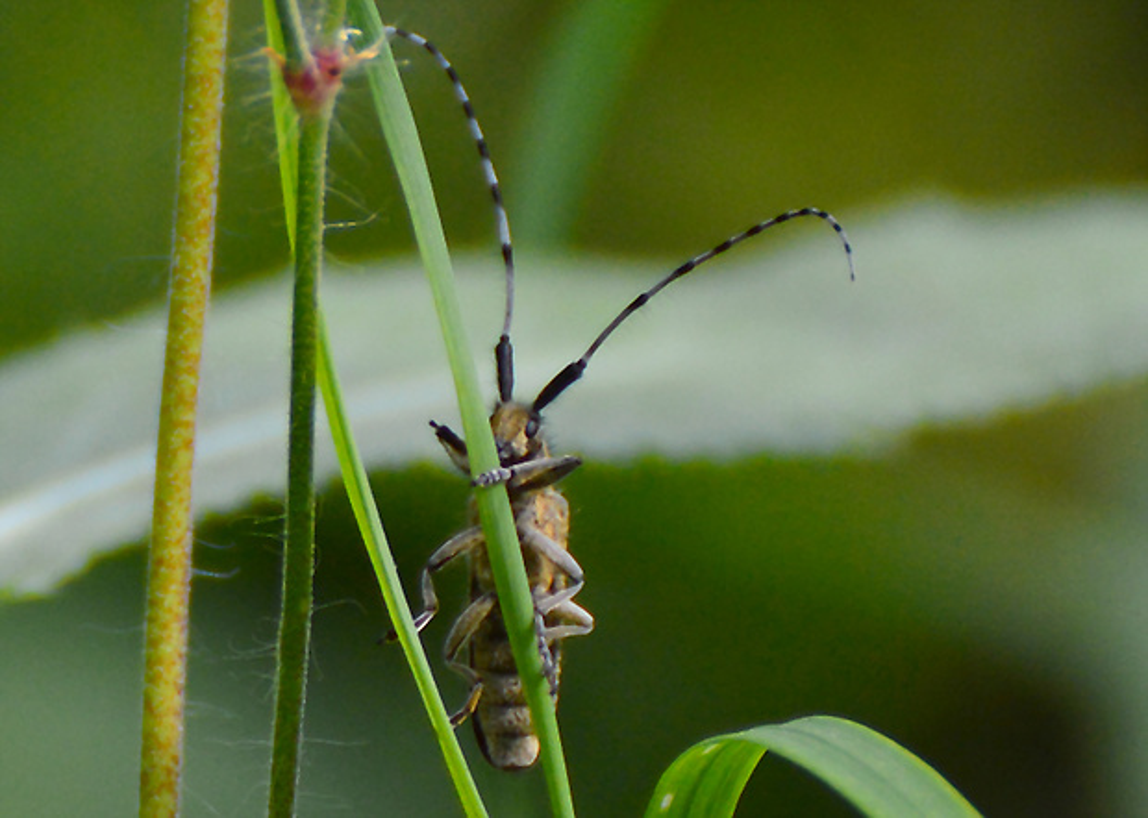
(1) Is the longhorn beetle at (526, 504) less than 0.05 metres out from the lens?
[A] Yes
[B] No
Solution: [B] No
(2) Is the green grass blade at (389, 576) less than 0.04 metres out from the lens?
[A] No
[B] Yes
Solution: [A] No
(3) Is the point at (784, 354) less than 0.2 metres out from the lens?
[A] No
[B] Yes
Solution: [B] Yes
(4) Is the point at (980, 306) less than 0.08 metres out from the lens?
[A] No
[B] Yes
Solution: [A] No
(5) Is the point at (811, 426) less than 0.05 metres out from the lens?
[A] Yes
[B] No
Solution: [B] No
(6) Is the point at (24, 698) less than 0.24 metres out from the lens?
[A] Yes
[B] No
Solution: [A] Yes
